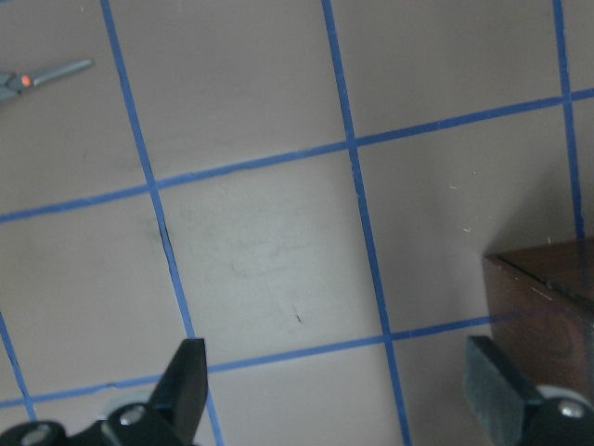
How far does the camera sit from pixel [107, 73] in cm? Leave out the unit. 50.8
What depth would a depth sensor at the camera report for pixel [270, 198] in cm? Leave out the unit. 50.7
I'm wondering how far pixel [380, 174] is from pixel [238, 391]. Measure in cm. Leave out the unit. 31.7
